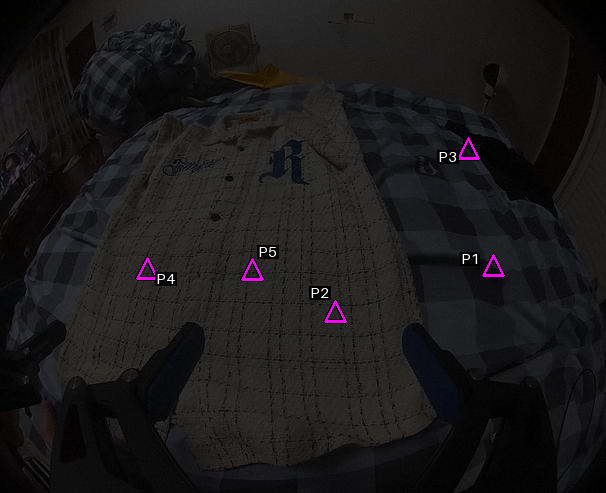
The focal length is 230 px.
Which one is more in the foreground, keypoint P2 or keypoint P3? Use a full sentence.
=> In the depth comparison of keypoint P2 and keypoint P3, the closer one is keypoint P2.
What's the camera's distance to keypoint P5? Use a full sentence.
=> Keypoint P5 lies at roughly 280 millimetres from the camera.
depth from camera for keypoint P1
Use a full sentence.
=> In this image, the depth of keypoint P1 is roughly 278 millimetres.
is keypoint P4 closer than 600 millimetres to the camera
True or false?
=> True.
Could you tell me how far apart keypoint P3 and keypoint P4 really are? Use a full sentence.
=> The real-world distance between keypoint P3 and keypoint P4 is approximately 802 millimetres.
